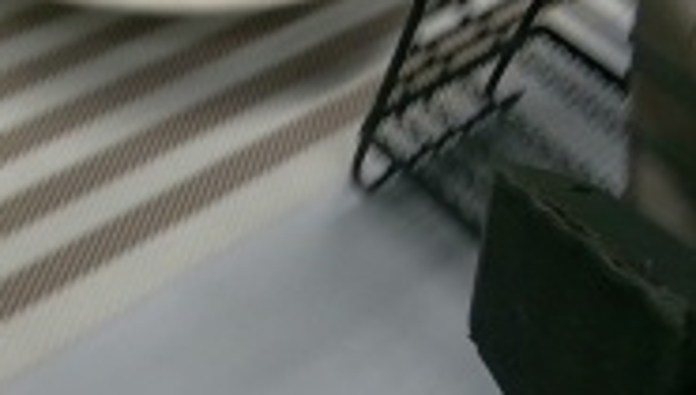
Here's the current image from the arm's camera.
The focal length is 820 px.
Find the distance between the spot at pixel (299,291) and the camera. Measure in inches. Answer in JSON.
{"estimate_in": 8.7}
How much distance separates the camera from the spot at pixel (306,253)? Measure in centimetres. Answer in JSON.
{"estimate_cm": 22.8}
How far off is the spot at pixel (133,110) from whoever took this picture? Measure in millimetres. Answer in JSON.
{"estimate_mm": 246}
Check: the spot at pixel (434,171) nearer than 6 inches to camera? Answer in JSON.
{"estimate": false}
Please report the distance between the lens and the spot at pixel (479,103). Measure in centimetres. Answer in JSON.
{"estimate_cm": 27.6}
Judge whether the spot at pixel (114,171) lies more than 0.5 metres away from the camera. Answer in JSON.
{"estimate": false}
